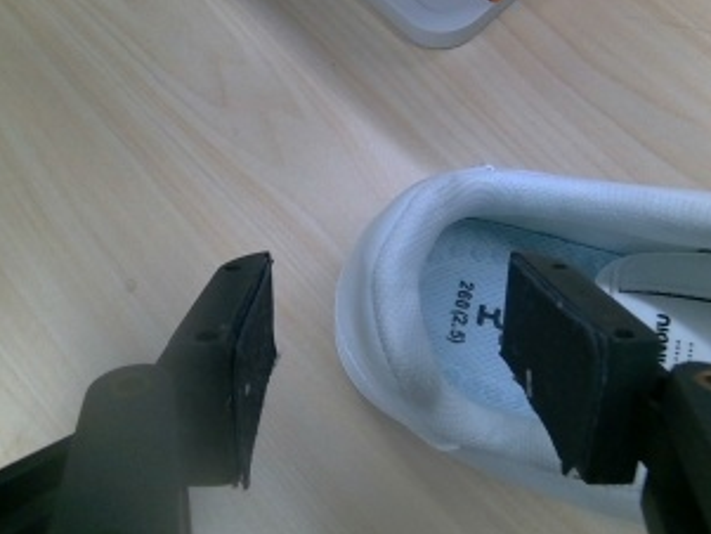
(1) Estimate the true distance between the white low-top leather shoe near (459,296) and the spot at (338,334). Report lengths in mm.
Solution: 53 millimetres.
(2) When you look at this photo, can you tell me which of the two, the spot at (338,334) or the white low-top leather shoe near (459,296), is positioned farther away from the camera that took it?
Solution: The spot at (338,334).
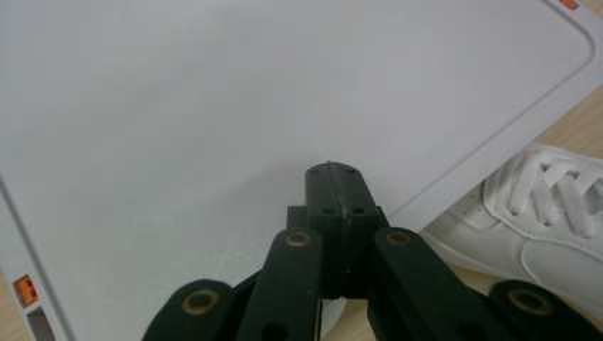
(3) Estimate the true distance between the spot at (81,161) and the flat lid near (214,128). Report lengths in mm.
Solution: 55 millimetres.
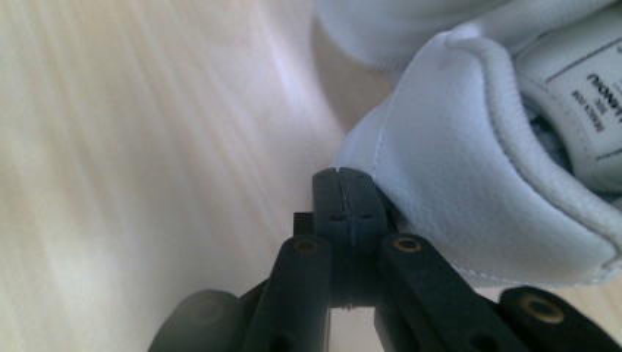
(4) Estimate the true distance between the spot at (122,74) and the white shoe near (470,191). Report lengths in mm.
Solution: 200 millimetres.
